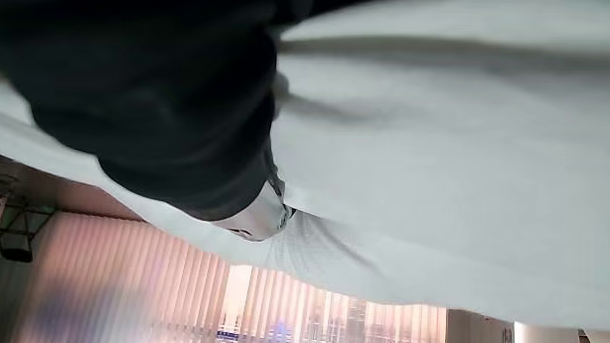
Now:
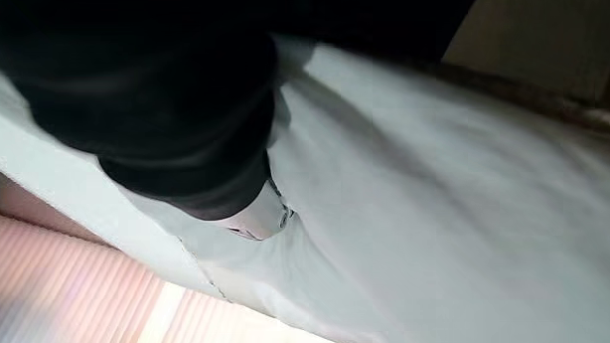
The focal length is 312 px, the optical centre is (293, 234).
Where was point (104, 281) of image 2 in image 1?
[179, 258]
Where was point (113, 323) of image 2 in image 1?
[197, 295]
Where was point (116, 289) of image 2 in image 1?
[192, 264]
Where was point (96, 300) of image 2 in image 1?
[177, 276]
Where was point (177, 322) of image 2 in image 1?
[253, 286]
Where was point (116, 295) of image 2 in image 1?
[193, 269]
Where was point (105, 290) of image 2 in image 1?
[182, 266]
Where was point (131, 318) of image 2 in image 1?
[211, 288]
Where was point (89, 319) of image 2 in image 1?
[175, 294]
